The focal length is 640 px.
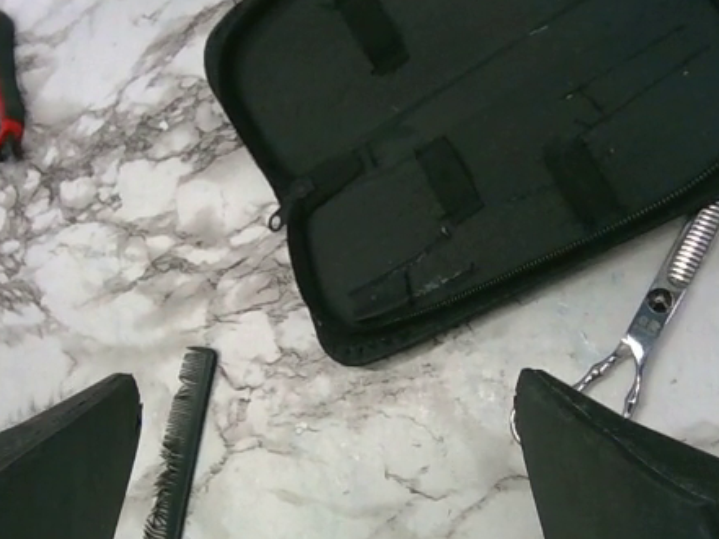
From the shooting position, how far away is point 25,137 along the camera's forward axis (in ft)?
1.57

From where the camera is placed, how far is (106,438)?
125 mm

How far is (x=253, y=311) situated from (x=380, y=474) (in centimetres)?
10.9

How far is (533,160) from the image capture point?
0.886 ft

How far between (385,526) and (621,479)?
204 mm

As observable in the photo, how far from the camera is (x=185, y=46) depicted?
1.346 feet

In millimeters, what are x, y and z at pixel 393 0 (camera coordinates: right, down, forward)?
(15, -123, 298)

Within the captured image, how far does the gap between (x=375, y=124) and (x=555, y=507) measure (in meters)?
0.22

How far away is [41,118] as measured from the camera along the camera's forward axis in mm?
473

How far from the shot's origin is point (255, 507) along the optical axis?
307mm

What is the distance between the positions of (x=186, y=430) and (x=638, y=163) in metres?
0.25

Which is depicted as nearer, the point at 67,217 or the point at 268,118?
the point at 268,118

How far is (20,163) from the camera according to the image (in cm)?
47.3

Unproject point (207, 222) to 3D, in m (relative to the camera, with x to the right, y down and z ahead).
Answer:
(-0.086, -0.027, 0.365)

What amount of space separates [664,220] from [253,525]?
0.746 feet

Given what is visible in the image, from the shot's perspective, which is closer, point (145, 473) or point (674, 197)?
point (674, 197)

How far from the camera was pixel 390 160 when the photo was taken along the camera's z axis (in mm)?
301

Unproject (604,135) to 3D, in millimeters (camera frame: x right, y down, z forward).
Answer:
(97, -53, 258)

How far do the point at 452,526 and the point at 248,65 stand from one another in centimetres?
23.3

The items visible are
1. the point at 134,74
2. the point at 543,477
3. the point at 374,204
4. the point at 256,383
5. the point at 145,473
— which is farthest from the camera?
the point at 134,74

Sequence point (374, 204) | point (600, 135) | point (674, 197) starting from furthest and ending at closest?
1. point (374, 204)
2. point (600, 135)
3. point (674, 197)

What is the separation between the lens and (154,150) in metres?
0.40

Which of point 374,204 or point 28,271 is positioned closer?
point 374,204
